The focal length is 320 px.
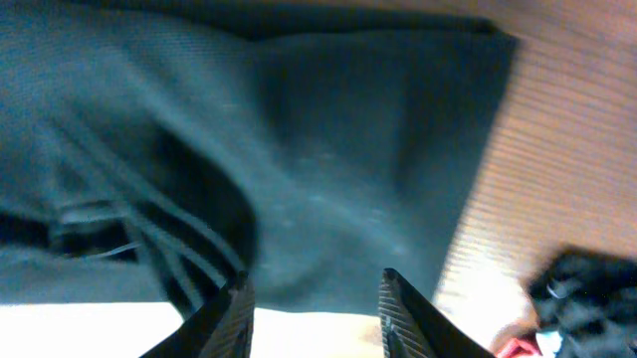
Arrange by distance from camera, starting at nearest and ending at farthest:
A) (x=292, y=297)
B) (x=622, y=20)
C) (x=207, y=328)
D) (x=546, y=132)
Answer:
1. (x=207, y=328)
2. (x=622, y=20)
3. (x=546, y=132)
4. (x=292, y=297)

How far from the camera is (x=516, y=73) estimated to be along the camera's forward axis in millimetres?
140

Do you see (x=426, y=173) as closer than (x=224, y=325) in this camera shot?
No

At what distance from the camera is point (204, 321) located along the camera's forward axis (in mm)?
64

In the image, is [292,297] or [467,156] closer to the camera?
[467,156]

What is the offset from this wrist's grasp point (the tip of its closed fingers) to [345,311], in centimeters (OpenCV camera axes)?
(2.0, 5.4, 11.9)

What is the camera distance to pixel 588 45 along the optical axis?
13.7cm

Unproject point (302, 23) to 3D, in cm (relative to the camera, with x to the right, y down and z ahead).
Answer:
(-0.5, -5.9, 12.3)

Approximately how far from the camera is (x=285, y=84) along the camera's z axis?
0.440ft

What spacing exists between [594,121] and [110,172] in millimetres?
233

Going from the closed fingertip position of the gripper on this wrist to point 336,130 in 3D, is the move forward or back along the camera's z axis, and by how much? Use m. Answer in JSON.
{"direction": "forward", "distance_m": 0.053}

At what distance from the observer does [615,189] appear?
0.593ft

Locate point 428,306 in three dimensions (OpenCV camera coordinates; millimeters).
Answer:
(25, 28, 70)

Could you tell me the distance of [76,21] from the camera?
115 millimetres

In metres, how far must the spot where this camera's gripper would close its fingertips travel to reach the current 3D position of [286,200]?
0.074

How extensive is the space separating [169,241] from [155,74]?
0.278 ft

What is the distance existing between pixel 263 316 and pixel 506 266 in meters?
0.160

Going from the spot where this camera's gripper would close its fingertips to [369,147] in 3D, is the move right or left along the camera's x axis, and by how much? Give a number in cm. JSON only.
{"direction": "right", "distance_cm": 2.6}

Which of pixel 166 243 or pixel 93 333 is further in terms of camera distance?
pixel 93 333

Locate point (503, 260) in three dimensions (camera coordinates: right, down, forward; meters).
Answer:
(0.118, 0.052, 0.202)

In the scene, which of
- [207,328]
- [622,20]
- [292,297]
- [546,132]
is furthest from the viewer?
[292,297]

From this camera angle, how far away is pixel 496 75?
5.52 inches

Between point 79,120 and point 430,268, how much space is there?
0.201m

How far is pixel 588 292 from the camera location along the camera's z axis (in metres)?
0.208

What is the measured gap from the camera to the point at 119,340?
0.685 ft

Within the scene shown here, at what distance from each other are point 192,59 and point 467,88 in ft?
0.380

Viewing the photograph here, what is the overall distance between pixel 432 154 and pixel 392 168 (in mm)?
21
